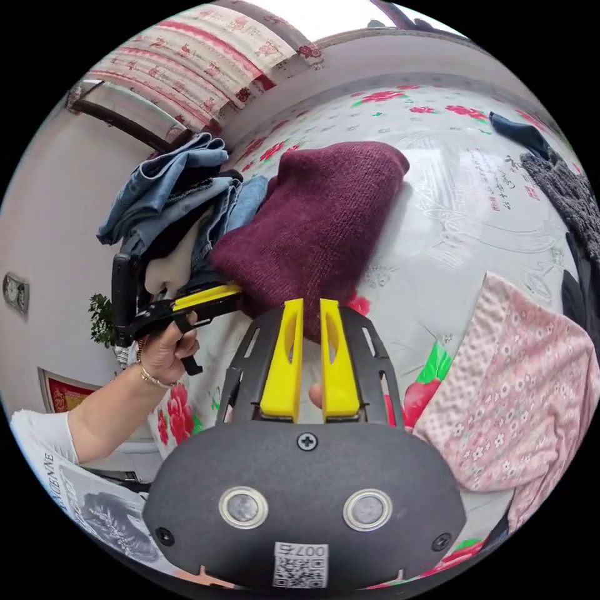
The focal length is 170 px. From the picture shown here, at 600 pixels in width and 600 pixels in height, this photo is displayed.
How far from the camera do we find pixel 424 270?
0.553ft

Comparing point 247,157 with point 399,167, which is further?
point 247,157

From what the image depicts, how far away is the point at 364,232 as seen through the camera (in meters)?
0.176

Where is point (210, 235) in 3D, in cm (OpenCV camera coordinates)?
(-20.2, -15.9, 35.3)

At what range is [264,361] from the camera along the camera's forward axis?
77 mm

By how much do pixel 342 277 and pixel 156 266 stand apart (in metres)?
0.434

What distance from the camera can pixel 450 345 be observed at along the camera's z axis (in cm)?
13.3

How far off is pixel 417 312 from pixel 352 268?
8.7 cm

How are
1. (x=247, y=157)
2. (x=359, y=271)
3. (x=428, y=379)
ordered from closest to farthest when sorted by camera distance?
(x=428, y=379)
(x=359, y=271)
(x=247, y=157)

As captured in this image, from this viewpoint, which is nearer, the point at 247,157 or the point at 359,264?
the point at 359,264

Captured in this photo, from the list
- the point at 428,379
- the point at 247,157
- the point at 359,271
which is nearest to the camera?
the point at 428,379

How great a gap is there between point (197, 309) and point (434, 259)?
11.26 inches

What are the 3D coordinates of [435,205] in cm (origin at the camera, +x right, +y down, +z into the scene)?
(18.8, -13.8, 17.5)

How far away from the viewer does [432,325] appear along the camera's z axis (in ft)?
0.491

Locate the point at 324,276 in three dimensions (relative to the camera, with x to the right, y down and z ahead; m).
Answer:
(0.026, -0.030, 0.180)

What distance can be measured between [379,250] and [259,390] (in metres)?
0.213

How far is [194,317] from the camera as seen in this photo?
0.189 m

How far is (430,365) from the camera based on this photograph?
14.0 cm

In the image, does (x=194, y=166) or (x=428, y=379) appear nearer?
(x=428, y=379)

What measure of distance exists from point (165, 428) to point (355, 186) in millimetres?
788

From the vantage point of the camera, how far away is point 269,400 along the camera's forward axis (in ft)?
0.203

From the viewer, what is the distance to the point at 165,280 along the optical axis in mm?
383

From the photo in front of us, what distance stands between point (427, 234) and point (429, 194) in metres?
0.080
